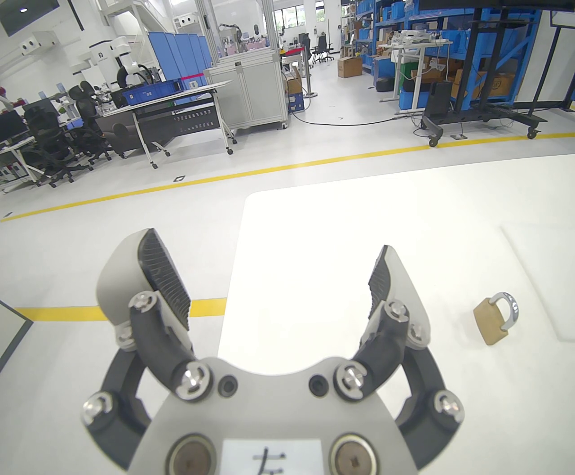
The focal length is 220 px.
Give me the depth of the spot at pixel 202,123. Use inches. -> 99.8 inches
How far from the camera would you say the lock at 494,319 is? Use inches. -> 8.8 inches
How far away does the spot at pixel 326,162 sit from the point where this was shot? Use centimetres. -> 206.8 centimetres
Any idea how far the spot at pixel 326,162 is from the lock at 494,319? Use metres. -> 2.032 metres
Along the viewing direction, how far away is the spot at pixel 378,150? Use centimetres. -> 205.4 centimetres
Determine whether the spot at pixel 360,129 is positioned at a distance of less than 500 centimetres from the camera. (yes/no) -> Yes
